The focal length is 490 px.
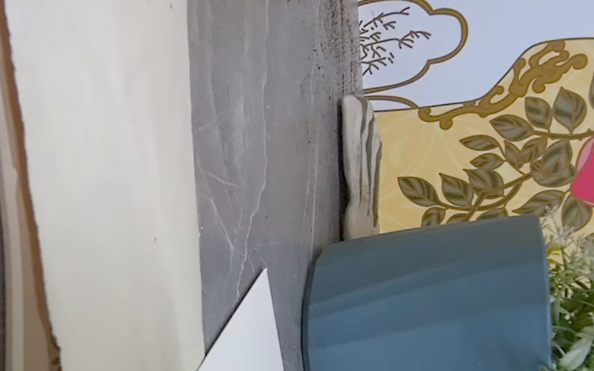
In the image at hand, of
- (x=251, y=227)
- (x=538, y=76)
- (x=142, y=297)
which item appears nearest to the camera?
(x=142, y=297)

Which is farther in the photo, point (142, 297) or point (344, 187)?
point (344, 187)

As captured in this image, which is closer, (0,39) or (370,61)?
(0,39)

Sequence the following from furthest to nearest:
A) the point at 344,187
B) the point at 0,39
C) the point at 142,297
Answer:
the point at 344,187 > the point at 142,297 > the point at 0,39

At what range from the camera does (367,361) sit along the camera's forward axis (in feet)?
0.975

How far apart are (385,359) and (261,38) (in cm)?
18.0

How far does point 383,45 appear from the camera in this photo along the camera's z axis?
581 mm

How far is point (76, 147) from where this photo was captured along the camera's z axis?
0.128 meters

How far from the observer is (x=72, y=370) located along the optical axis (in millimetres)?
121

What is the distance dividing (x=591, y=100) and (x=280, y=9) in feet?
1.171

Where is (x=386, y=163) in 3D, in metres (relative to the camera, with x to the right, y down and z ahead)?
(0.090, -0.019, 0.598)

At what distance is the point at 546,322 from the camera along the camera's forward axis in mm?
264

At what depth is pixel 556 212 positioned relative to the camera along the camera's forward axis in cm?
56.8

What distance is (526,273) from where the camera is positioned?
274 mm

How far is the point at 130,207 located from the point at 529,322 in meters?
0.203

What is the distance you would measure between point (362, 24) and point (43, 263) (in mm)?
516

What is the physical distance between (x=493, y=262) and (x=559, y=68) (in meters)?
0.327

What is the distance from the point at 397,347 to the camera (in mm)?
290

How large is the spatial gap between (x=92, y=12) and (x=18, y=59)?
3.4cm

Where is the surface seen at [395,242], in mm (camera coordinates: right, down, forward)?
(54, 34, 322)

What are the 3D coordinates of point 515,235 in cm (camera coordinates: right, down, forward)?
(10.7, 2.7, 29.4)

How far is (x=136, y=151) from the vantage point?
0.513ft

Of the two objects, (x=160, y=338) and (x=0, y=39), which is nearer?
(x=0, y=39)
